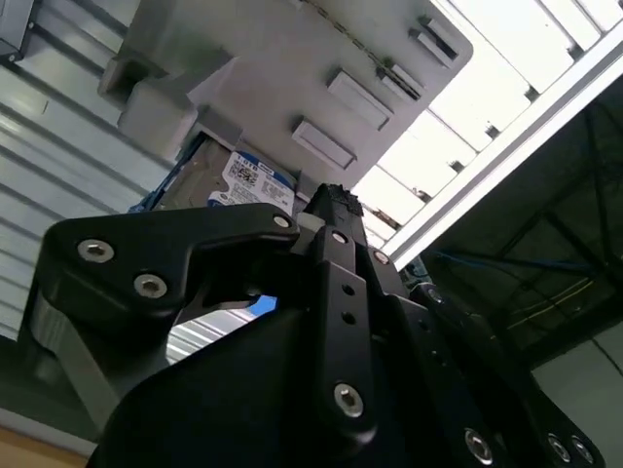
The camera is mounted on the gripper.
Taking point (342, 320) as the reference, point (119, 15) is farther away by 8 in.
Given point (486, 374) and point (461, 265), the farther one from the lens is point (461, 265).
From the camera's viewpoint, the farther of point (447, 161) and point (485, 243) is point (485, 243).
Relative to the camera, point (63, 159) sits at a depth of 14 in.
